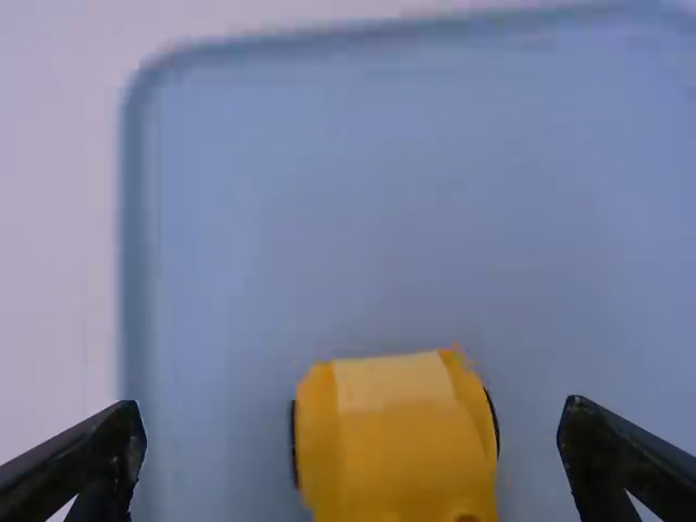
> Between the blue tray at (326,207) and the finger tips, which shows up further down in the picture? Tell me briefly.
The finger tips are further down in the picture.
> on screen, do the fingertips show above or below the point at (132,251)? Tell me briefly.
The fingertips appear below the point at (132,251) in the 2D image.
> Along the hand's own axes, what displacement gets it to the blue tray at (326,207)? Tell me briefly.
It's 1.0 cm left, 2.2 cm up and 8.7 cm forward.
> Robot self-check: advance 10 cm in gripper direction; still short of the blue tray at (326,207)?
No
